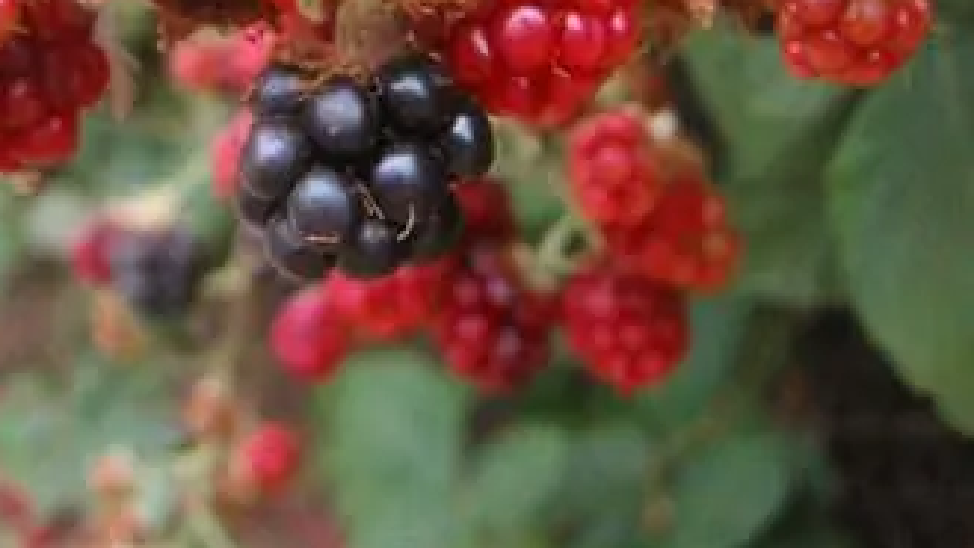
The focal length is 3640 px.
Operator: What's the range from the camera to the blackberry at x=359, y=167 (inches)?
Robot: 9.6 inches
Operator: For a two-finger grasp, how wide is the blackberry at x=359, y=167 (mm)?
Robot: 18 millimeters
